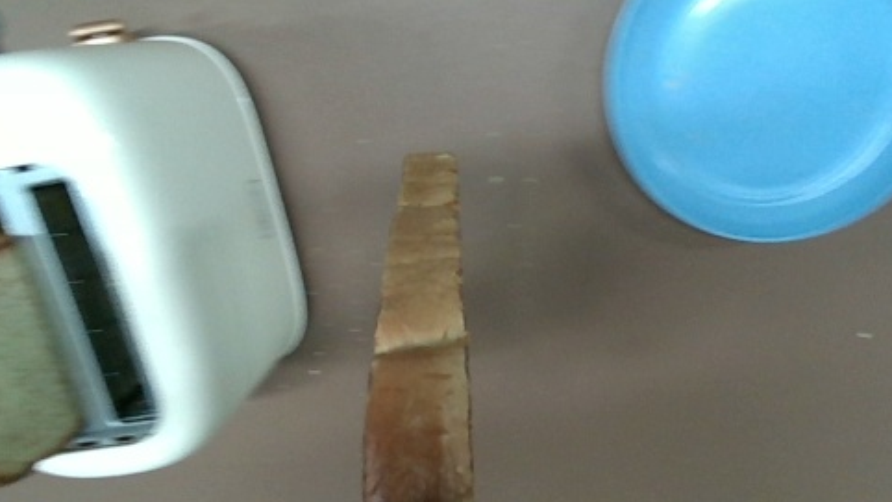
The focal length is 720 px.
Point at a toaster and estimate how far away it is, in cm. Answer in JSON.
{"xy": [115, 150], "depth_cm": 33.0}
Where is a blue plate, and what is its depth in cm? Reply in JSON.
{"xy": [789, 49], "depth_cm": 42.8}
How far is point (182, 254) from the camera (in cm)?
35.9
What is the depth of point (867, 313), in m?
0.48
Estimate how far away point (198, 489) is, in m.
0.58
